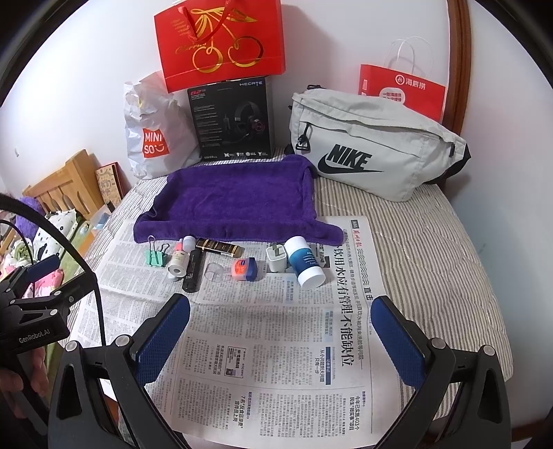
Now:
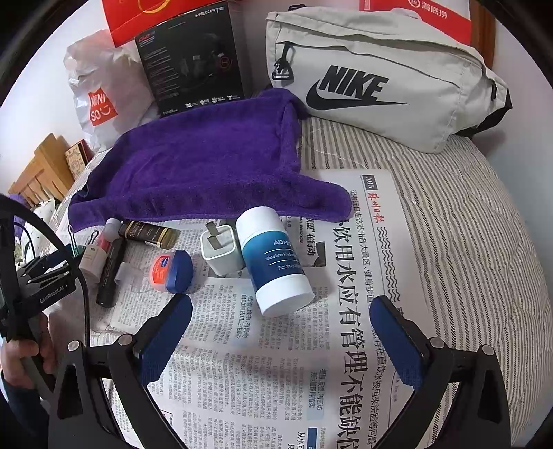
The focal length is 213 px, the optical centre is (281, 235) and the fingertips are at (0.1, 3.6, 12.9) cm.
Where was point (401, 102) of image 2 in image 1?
[379, 170]
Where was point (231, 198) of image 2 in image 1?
[279, 231]
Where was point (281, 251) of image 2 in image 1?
[309, 257]
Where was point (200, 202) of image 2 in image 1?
[259, 232]
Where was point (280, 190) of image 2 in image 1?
[307, 228]
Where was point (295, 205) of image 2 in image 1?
[313, 236]
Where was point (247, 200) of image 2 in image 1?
[288, 233]
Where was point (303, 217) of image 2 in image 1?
[317, 243]
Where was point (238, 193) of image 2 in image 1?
[284, 229]
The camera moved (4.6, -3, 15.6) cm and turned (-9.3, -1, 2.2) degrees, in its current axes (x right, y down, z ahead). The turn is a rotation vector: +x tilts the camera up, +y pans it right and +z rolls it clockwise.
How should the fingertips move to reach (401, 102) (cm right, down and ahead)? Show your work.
Match in image 1: (379, 170)
Lens distortion: too large to triangulate
Depth by eye ≈ 20.0 cm
Right of the camera ≈ 15.4 cm
Down from the camera ≈ -16.9 cm
Offset = (right, down, depth) − fingertips = (15.4, -16.9, 20.0) − (0.1, 3.6, 12.9) = (15.3, -20.5, 7.1) cm
Is that point where the fingertips would close? no
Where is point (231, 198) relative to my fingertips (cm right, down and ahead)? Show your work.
Match in image 1: (279, 231)
Lens distortion: small
Without the rotation = (279, 231) rotated by (9.3, 1, -2.2) degrees = (282, 196)
Shift in x = 282 − 231 = 51 px
Pixels from centre = 282 − 281 = 1 px
Depth = (focal length × move right − pixels from centre × move ahead) ÷ shift = (213 × 4.6 − 1 × 15.6) ÷ 51 = (979.8 − 15.6) ÷ 51 = 964.2 ÷ 51 = 18.9 cm
Right of the camera = (x − centre x) × depth ÷ focal length = (231 − 281) × 18.9 ÷ 213 = -4.4 cm
Down from the camera = (y − centre y) × depth ÷ focal length = (198 − 235) × 18.9 ÷ 213 = -3.3 cm
Offset = (right, down, depth) − fingertips = (-4.4, -3.3, 18.9) − (0.1, 3.6, 12.9) = (-4.5, -6.9, 6.0) cm
Is that point where the fingertips would close? no
